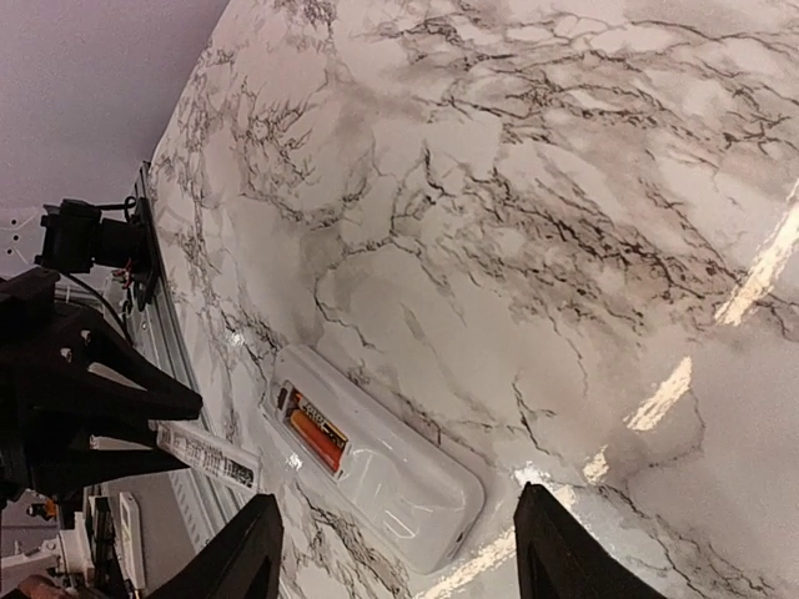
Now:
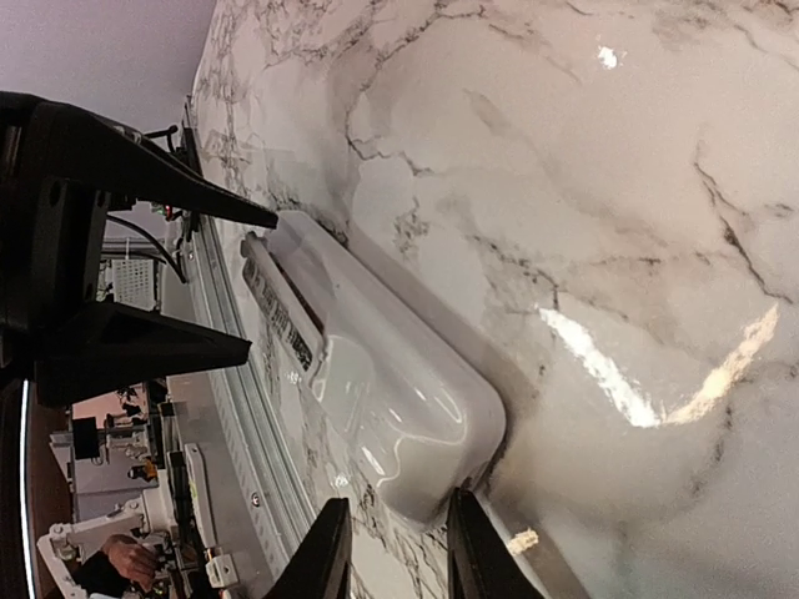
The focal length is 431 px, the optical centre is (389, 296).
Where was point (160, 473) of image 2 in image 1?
[76, 515]
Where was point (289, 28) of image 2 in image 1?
[267, 171]
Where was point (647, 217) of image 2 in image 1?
[487, 405]
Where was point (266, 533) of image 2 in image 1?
hidden
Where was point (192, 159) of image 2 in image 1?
[149, 233]
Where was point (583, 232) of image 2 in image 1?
[455, 406]
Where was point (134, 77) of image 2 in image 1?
[98, 136]
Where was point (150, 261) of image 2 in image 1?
[81, 306]
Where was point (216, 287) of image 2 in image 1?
[173, 363]
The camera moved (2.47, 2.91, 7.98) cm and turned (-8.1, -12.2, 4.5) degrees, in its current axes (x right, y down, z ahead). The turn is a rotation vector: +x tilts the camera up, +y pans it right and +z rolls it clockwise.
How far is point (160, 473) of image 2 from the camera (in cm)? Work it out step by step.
In image 1: (76, 515)
Lens distortion: too large to triangulate
Estimated depth ≈ 85.6 cm
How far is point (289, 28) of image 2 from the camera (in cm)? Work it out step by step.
In image 1: (267, 171)
Lens distortion: too large to triangulate
Estimated depth ≈ 21.3 cm
